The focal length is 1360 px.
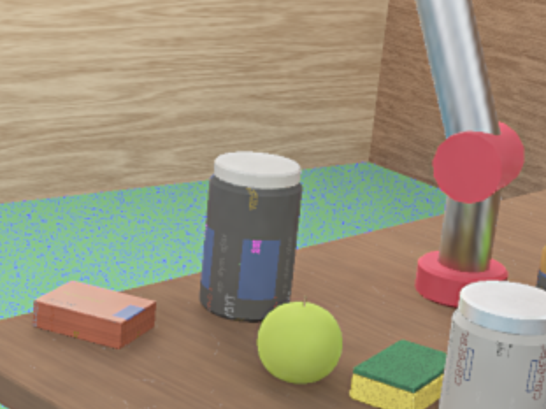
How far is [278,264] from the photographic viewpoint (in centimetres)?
129.0

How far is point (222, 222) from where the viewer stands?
1279 mm

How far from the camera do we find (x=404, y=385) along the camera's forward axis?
1125 millimetres

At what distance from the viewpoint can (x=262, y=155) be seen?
1328 mm

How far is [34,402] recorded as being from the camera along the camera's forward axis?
3.633 feet

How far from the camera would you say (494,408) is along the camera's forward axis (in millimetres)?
963

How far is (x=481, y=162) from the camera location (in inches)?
53.45
